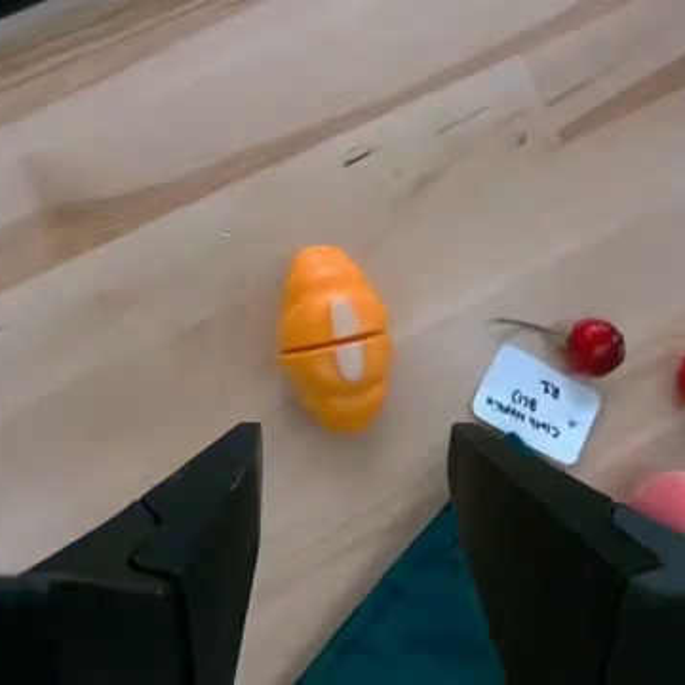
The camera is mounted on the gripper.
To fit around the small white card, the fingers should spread 0.032 m.
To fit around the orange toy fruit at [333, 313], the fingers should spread 0.040 m.
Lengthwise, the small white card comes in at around 0.051 m.
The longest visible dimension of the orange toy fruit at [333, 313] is 0.070 m.
